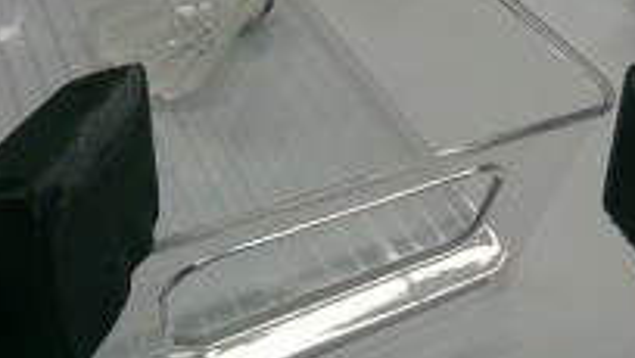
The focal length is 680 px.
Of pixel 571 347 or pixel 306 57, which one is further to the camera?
pixel 306 57

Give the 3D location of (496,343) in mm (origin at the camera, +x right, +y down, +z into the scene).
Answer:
(55, 50, 208)

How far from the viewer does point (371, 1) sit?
0.269m

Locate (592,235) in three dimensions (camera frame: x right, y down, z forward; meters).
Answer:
(0.099, 0.020, 0.242)

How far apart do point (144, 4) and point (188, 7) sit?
18mm

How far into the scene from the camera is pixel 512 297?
22.1cm

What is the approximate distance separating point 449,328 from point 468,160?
7.6cm

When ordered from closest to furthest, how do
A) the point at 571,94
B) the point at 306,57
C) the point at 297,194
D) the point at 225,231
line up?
1. the point at 225,231
2. the point at 571,94
3. the point at 297,194
4. the point at 306,57

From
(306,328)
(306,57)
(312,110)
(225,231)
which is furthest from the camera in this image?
(306,57)

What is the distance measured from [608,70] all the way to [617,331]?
14.6 centimetres

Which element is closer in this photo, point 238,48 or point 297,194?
point 297,194

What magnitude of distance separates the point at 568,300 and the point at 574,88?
0.078 meters

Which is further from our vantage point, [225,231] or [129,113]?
[225,231]

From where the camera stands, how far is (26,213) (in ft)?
0.234

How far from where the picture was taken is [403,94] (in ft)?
0.899

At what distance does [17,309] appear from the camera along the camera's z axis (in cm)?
7.6

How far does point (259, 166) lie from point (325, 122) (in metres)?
0.036

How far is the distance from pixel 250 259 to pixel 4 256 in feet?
0.478

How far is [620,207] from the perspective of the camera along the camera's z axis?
0.318ft

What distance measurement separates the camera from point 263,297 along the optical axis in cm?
20.9

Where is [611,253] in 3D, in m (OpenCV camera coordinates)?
(0.104, 0.026, 0.237)

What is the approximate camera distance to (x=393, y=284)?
0.708 ft

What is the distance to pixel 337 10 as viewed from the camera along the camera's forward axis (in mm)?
301
